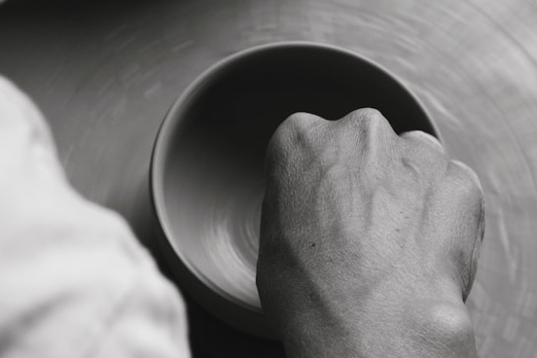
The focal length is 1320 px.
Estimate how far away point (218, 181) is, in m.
0.55
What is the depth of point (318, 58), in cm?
52.3
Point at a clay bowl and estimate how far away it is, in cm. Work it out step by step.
Pixel: (234, 159)
Edge pixels: (173, 272), (328, 48)
Span in the image = sqrt((328 - 173)^2 + (272 - 48)^2) = 272 px
Real span: about 11.0 cm
Distance = focal length * real span / span in the image = 1320 * 11.0 / 272 = 53.4 cm
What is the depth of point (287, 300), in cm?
44.9
